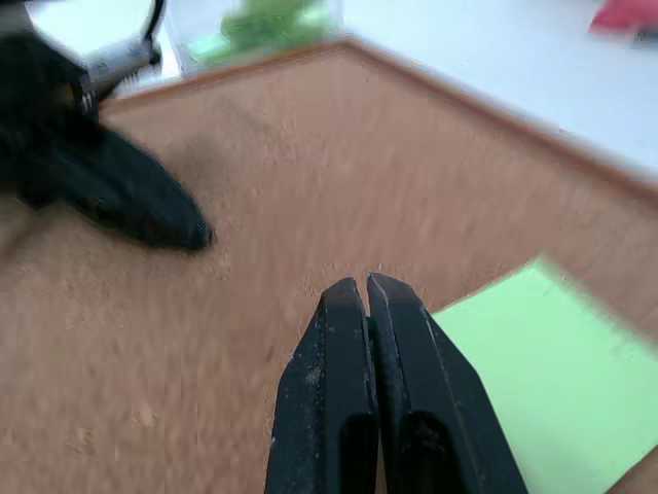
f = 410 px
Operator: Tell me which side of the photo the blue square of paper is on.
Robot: The square of paper is on the right side, but it's light green, not blue.
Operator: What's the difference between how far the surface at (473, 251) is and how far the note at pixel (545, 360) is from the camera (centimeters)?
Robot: 3.5 centimetres
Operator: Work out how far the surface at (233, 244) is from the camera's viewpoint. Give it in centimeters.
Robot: 16.0 centimetres
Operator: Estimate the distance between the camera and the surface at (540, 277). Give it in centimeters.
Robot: 13.9 centimetres
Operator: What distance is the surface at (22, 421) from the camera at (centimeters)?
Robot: 11.3 centimetres
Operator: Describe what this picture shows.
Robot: A black two-fingered gripper points over a brown, corkboard-like surface with a light green square of paper on it, while another dark device sits at the left and blurry green and red items appear in the background.
